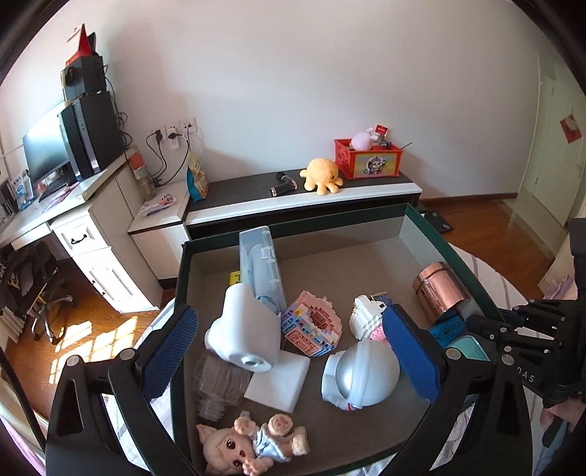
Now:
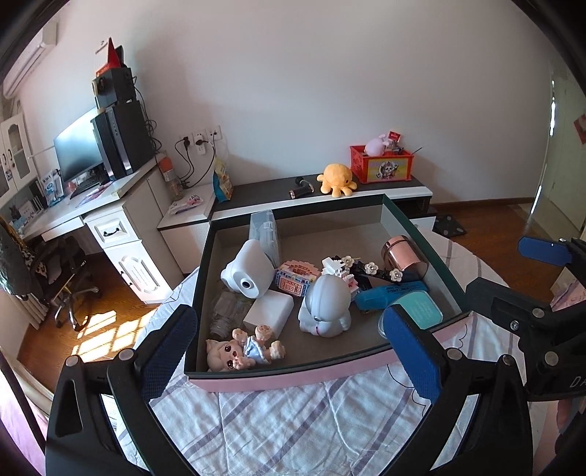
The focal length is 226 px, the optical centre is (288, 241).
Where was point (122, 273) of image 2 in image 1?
[93, 282]
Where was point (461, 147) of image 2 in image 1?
[448, 142]
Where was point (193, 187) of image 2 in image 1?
[166, 185]
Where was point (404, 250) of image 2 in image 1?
[443, 284]
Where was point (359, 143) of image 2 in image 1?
[344, 137]
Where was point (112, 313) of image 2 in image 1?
[88, 324]
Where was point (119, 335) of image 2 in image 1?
[96, 348]
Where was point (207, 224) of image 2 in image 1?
[181, 228]
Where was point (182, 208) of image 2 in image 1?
[154, 209]
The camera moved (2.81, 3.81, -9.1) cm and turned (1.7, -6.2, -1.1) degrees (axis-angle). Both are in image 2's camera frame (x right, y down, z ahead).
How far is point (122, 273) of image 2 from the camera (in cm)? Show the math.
Same point in image 1: (93, 282)
Lens distortion: too large to triangulate
Estimated depth ≈ 99.5 cm
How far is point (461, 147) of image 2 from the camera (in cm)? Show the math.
Same point in image 1: (448, 142)
Lens distortion: too large to triangulate
Estimated depth ≈ 123.6 cm
